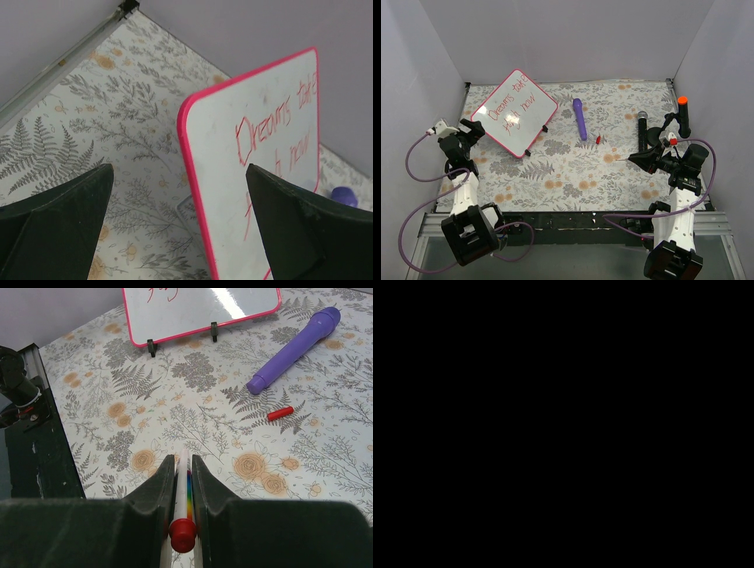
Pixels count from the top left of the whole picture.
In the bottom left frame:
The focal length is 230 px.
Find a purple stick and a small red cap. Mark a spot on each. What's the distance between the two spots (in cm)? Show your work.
Purple stick: pixel (294, 346), depth ≈ 40.3 cm
Small red cap: pixel (280, 413), depth ≈ 35.8 cm
Difference across the image ≈ 13.0 cm
Depth difference = 40.3 − 35.8 = 4.5 cm
Total distance = √(difference across the image² + depth difference²) = √(13.0² + 4.5²) = 13.8 cm
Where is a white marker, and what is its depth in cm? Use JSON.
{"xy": [184, 474], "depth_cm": 12.6}
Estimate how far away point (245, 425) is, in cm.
37.2
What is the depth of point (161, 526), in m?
0.063
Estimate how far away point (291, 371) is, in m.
0.415
